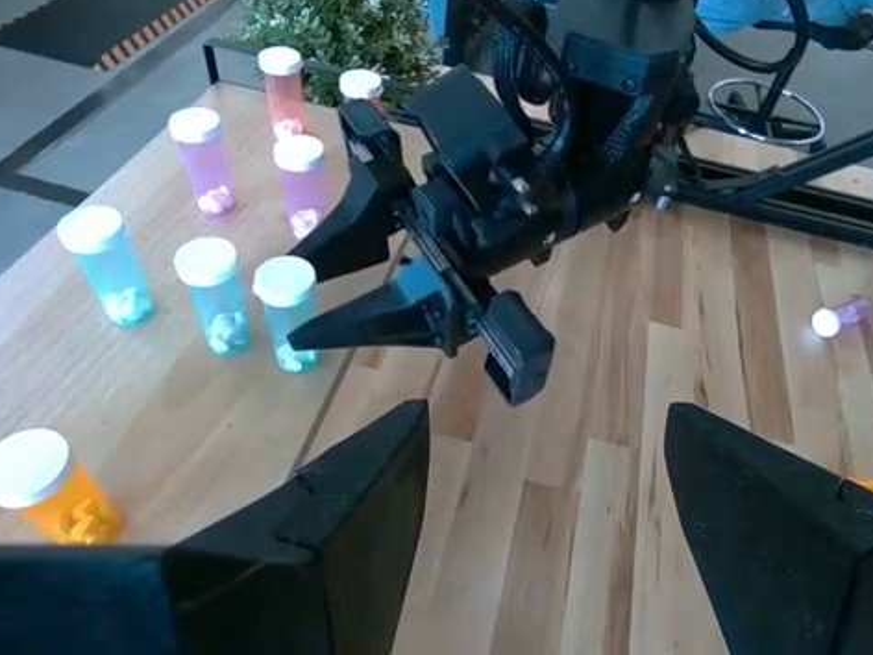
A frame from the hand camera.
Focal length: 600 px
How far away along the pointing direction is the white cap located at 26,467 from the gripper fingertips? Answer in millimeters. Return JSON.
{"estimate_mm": 77}
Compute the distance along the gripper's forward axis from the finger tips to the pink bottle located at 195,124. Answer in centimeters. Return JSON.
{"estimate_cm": 26.4}
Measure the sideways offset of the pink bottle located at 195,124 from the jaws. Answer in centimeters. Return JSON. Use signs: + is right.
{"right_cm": -18.9}
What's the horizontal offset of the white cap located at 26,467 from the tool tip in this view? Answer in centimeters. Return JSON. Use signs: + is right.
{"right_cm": -17.4}
